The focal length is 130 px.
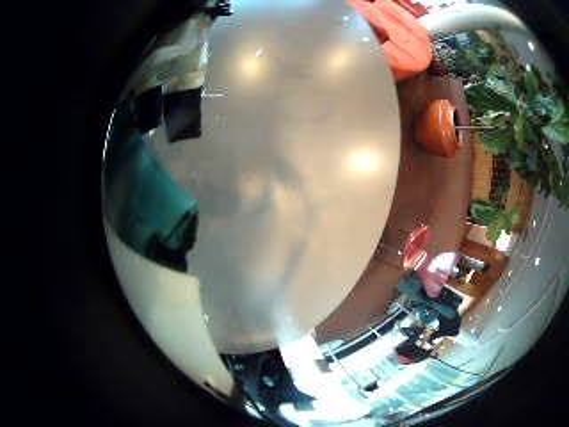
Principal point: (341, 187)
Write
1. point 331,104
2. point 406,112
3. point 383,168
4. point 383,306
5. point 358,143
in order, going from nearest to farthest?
point 331,104, point 358,143, point 383,168, point 406,112, point 383,306

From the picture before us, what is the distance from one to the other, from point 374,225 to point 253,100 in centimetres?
22.2

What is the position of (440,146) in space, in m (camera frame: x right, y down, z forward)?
(0.998, -0.419, 1.124)

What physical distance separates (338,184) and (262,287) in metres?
0.163

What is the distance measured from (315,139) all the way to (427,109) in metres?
1.558

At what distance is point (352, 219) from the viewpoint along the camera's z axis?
0.179 meters

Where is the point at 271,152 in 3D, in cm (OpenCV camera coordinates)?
(-6.6, -3.4, 11.5)

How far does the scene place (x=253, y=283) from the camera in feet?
0.390

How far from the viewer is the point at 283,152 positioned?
0.121 metres

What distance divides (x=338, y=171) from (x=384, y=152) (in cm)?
8.4

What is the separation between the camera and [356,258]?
196 mm

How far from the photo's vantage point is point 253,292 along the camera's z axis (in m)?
0.119

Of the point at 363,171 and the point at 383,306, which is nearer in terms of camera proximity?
the point at 363,171

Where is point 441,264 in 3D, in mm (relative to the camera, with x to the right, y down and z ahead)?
(951, 722, 960)

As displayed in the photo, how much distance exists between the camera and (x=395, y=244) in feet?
5.105

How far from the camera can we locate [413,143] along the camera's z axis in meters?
1.422

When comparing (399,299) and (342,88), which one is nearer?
(342,88)

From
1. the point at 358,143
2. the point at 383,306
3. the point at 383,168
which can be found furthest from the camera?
the point at 383,306

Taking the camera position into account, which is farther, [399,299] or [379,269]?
[399,299]

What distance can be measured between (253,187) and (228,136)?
0.176ft

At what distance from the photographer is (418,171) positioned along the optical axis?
1.557 meters

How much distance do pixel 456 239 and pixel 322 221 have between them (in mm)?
5153

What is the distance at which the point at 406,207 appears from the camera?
1531 millimetres
